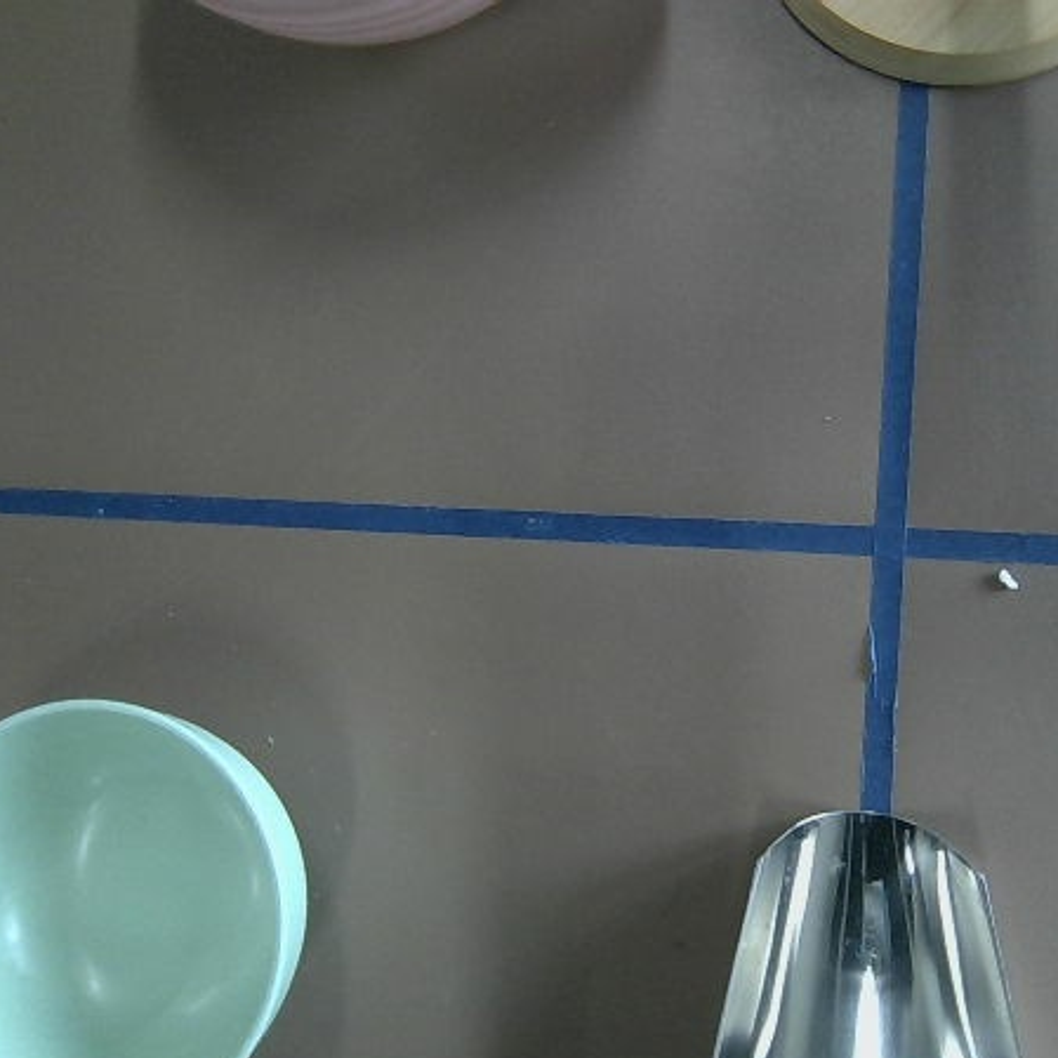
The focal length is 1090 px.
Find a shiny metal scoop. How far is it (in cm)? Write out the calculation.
Location: (865, 1023)
Opposite edges: (734, 971), (1000, 971)
Size in the image = 1000 - 734 = 266 px
Real size: about 8.2 cm
Distance = focal length * real size / size in the image = 1090 * 8.2 / 266 = 33.6 cm
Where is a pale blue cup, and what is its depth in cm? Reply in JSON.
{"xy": [104, 882], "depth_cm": 38.4}
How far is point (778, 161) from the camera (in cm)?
37.9
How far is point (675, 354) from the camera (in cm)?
37.9
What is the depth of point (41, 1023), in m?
0.370
